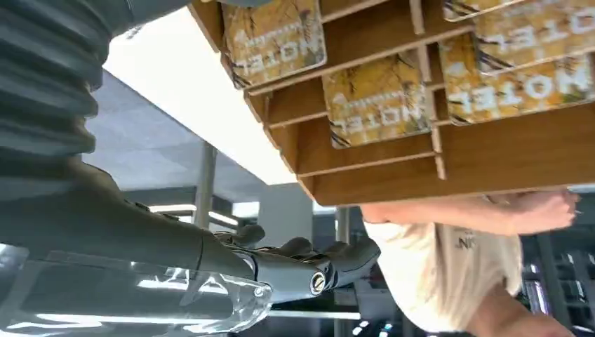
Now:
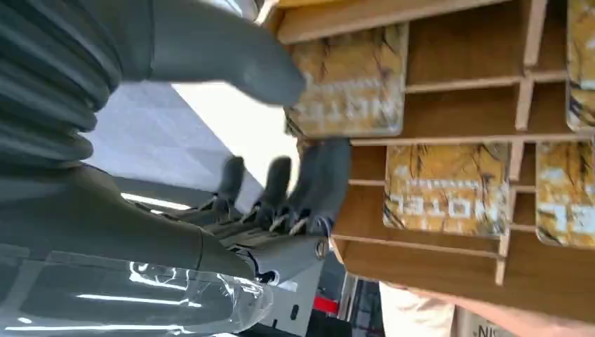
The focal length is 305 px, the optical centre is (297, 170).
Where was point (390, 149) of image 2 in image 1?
[325, 81]
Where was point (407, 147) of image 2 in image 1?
[338, 76]
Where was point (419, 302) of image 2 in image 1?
[402, 231]
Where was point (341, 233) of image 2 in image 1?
[306, 171]
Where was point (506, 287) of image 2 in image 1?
[449, 180]
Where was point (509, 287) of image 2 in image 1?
[451, 179]
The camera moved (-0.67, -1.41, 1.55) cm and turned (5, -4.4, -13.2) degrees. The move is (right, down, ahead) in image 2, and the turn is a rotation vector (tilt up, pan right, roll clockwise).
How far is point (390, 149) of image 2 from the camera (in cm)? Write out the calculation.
Same point in image 1: (325, 81)
Lens distortion: small
Without the rotation = (325, 81) rotated by (-5, 4.4, 13.2) degrees = (364, 119)
Disparity in y = 119 - 149 = -30 px
Pixels from centre = 119 - 170 = -51 px
Depth = (focal length · move down - pixels from centre · move ahead) / disparity = (305 · (-1.41) - (-51) · 1.55) / (-30) = (-430.05 - (-79.05)) / (-30) = -351 / (-30) = 11.7 cm
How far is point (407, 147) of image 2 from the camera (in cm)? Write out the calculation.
Same point in image 1: (338, 76)
Lens distortion: small
Without the rotation = (338, 76) rotated by (-5, 4.4, 13.2) degrees = (378, 117)
Disparity in y = 117 - 147 = -30 px
Pixels from centre = 117 - 170 = -53 px
Depth = (focal length · move down - pixels from centre · move ahead) / disparity = (305 · (-1.41) - (-53) · 1.55) / (-30) = (-430.05 - (-82.15)) / (-30) = -347.9 / (-30) = 11.6 cm
